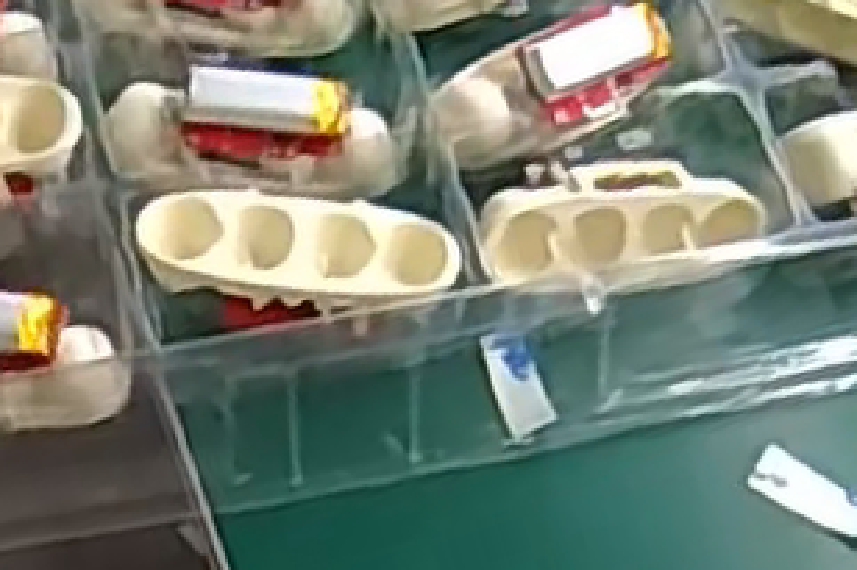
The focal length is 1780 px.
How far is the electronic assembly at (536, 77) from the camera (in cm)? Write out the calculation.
Edge pixels: (440, 137), (671, 35)
Actual size ≈ 5.7 cm
Apparent size = √((671 - 440)² + (137 - 35)²) = 253 px
Depth = focal length · actual size / apparent size = 1780 · 5.7 / 253 = 40.1 cm
